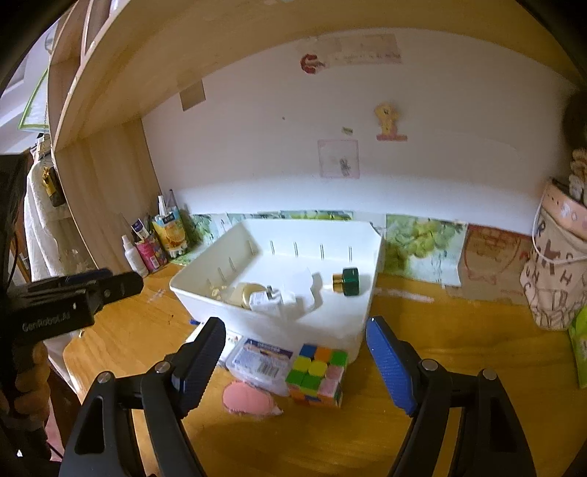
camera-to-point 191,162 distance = 19.5 inches
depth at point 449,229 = 13.2 inches
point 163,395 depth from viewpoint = 2.2 inches
